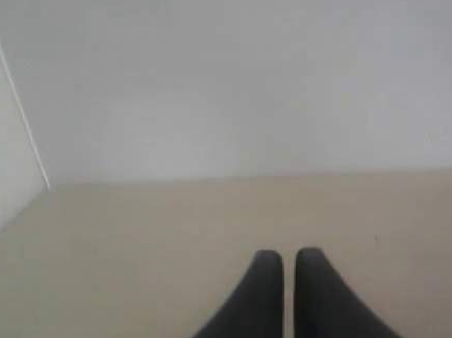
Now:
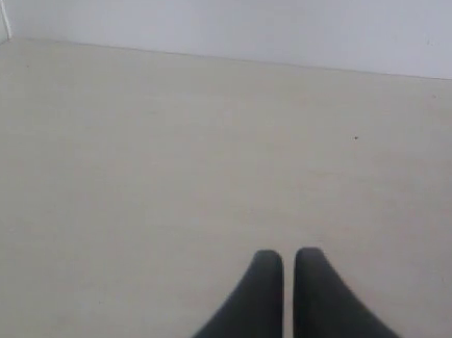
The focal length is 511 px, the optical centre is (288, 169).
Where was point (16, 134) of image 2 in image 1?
[56, 289]
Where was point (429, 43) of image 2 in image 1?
[427, 140]
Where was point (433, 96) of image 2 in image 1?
[441, 188]
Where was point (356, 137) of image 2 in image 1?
[372, 243]
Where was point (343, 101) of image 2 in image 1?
[355, 207]
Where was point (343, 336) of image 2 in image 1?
on the gripper
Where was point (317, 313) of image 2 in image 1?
on the gripper
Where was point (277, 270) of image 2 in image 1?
on the gripper
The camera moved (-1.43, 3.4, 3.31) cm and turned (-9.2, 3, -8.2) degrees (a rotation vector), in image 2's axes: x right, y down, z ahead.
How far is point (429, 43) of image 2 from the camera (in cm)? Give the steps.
Match in image 1: (427, 140)
Lens distortion: small
Without the rotation = (427, 140) rotated by (9.2, -3, 8.2) degrees = (410, 76)
Disparity in y = 76 - 43 = 33 px
Pixels from centre = 76 - 169 = -93 px
Depth = (focal length × move down - pixels from centre × move ahead) / disparity = (511 × 3.4 - (-93) × 3.31) / 33 = (1737.4 - (-307.83)) / 33 = 2045.23 / 33 = 62.0 cm
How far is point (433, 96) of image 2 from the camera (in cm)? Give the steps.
Match in image 1: (441, 188)
Lens distortion: small
Without the rotation = (441, 188) rotated by (9.2, -3, 8.2) degrees = (414, 126)
Disparity in y = 126 - 96 = 30 px
Pixels from centre = 126 - 169 = -43 px
Depth = (focal length × move down - pixels from centre × move ahead) / disparity = (511 × 3.4 - (-43) × 3.31) / 30 = (1737.4 - (-142.33)) / 30 = 1879.73 / 30 = 62.7 cm
